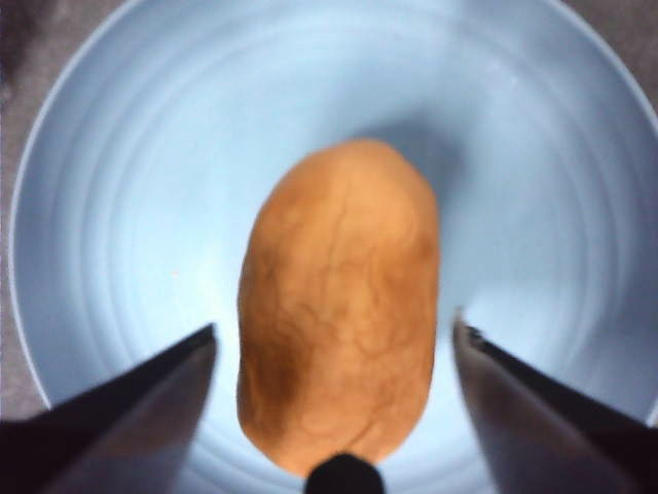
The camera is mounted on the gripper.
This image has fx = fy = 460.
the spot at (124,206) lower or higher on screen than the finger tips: higher
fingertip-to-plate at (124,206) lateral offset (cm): 7.2 left
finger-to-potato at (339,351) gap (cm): 3.0
